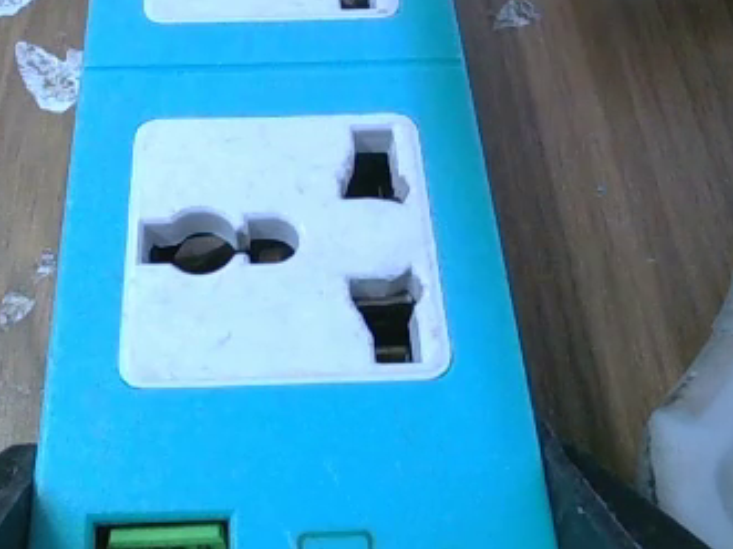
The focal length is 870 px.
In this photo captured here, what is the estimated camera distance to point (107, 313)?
8.8 cm

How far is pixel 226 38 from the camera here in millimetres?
106

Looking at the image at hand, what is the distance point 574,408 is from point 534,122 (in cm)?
4.8

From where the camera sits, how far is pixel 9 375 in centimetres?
11.7

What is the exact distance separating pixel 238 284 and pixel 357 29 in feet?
0.13

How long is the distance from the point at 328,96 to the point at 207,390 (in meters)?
0.04

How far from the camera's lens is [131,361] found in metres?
0.09

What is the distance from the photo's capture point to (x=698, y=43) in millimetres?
153

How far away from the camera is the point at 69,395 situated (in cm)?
8.4

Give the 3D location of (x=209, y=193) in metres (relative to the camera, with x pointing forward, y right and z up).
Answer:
(0.095, -0.018, 0.009)

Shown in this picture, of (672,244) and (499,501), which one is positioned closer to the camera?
(499,501)

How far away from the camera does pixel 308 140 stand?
0.10 metres

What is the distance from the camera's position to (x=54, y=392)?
0.274 feet

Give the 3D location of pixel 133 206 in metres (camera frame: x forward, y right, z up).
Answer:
(0.094, -0.026, 0.007)

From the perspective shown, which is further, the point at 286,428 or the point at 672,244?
the point at 672,244

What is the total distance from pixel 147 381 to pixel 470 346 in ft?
0.11

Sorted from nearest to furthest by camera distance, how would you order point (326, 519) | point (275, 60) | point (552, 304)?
point (326, 519)
point (275, 60)
point (552, 304)

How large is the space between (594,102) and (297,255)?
7.5 cm

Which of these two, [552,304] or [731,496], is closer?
[731,496]

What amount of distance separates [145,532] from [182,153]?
0.136 ft

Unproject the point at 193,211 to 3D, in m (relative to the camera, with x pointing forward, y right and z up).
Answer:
(0.094, -0.019, 0.007)

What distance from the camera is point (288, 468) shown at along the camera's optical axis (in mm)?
82

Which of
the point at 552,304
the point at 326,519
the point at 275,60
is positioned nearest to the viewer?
the point at 326,519
